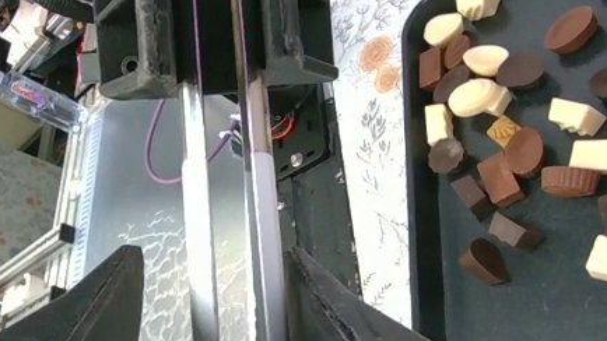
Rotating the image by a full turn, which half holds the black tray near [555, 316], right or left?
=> right
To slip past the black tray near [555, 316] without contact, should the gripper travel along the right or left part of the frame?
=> left
